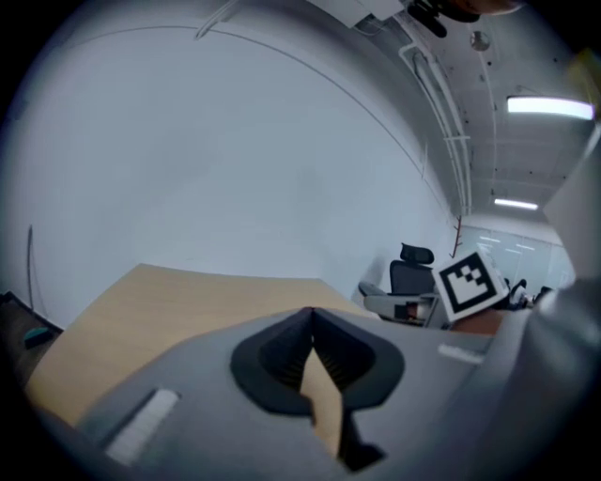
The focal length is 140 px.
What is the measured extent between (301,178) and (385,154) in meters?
0.888

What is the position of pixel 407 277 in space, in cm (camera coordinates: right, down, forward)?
(81.0, 30.2, 95.9)

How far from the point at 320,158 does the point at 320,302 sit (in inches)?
30.14

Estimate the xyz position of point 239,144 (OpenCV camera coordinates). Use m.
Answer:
(-0.291, -0.431, 0.537)

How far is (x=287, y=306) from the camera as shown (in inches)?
20.16

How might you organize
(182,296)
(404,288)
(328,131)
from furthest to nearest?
1. (404,288)
2. (328,131)
3. (182,296)

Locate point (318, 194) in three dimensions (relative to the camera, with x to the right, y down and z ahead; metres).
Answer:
(0.082, -0.256, 0.787)

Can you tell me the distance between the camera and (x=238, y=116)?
500 mm

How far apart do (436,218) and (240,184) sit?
3175 millimetres

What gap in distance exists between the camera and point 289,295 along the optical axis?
1.969ft

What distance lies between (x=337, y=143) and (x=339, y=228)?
0.553 m

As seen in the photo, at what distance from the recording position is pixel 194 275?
0.515 m

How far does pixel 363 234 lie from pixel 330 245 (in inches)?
13.34

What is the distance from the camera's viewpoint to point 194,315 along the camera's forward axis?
317 mm

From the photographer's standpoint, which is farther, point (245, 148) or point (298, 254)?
point (298, 254)

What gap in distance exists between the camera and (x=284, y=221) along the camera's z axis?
71.8 cm

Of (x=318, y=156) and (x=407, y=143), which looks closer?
(x=318, y=156)

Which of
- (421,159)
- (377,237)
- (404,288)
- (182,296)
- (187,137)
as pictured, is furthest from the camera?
(421,159)

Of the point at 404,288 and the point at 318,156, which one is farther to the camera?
the point at 404,288

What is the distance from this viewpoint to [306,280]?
82.9cm

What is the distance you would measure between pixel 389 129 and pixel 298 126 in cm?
101.5

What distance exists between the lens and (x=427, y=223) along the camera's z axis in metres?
1.835

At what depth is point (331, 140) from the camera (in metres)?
0.756
